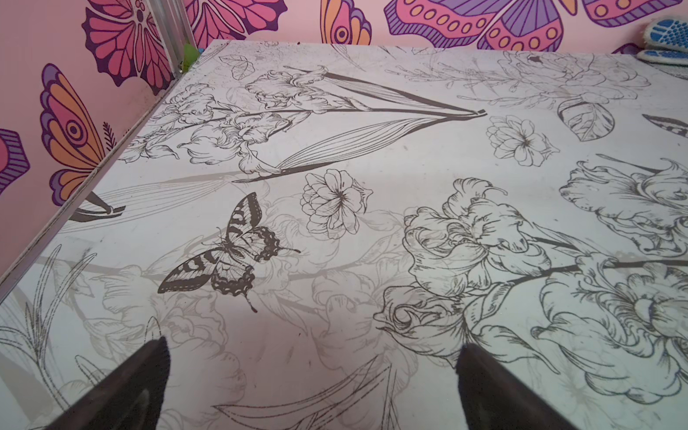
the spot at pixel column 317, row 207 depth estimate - 8.8 in
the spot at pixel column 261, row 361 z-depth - 6.4 in
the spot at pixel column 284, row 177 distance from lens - 9.5 in
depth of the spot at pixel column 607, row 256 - 8.4 in
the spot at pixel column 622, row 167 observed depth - 10.3 in
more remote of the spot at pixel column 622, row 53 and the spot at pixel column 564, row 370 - the spot at pixel column 622, row 53
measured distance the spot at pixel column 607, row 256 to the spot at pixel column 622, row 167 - 3.8 in
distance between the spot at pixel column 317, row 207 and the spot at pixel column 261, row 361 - 4.1 in
